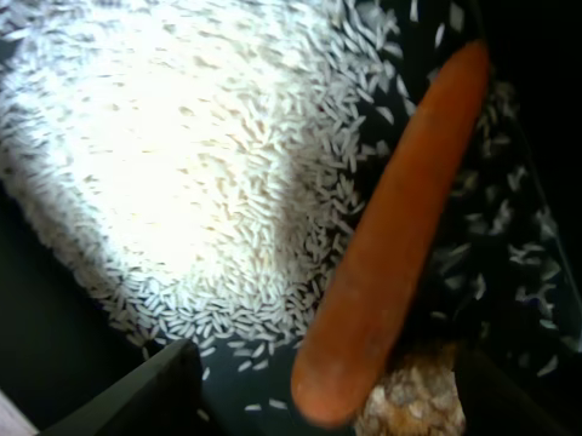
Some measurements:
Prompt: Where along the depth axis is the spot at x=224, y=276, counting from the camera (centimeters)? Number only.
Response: 14.9

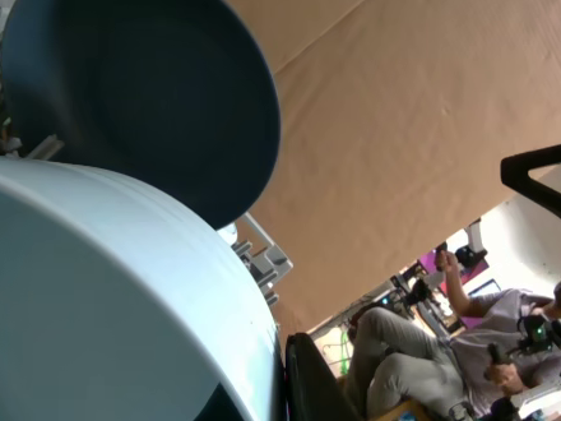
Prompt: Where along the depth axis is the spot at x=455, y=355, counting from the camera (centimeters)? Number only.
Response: 178.7

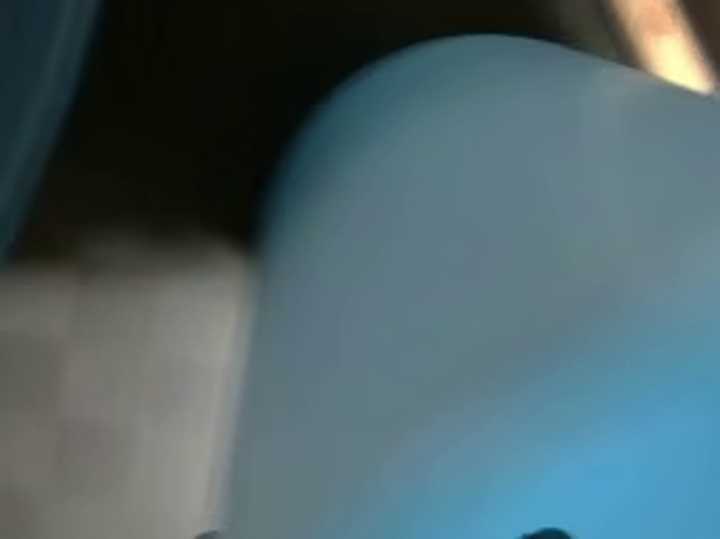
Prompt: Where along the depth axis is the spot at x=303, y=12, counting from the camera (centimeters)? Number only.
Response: 12.1

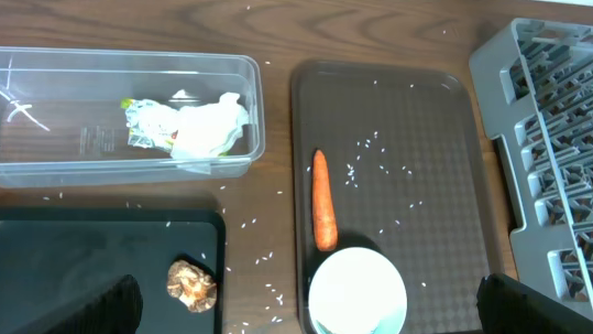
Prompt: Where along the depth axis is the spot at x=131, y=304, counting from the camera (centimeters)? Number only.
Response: 9.3

